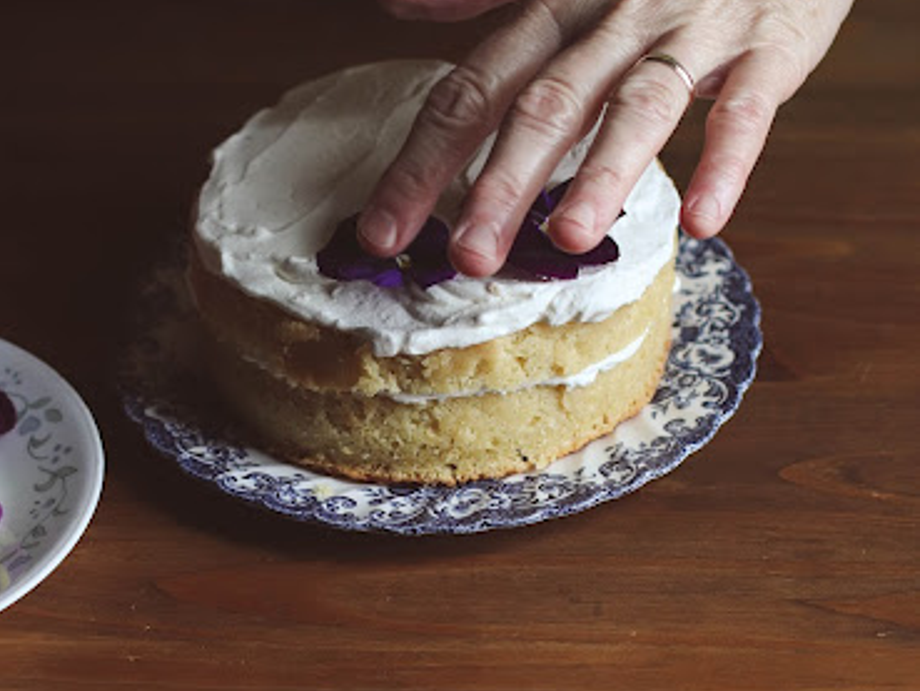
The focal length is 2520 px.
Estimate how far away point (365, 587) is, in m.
0.859
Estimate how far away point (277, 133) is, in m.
0.958
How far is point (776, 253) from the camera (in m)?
1.020
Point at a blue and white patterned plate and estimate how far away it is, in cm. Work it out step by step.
Pixel: (452, 507)
Edge pixels: (148, 437), (741, 392)
Span in pixels = sqrt((741 - 148)**2 + (437 - 392)**2) = 595 px
Physical span ~ 21.5 cm
Depth = focal length * physical span / span in pixels = 2520 * 21.5 / 595 = 91.1 cm
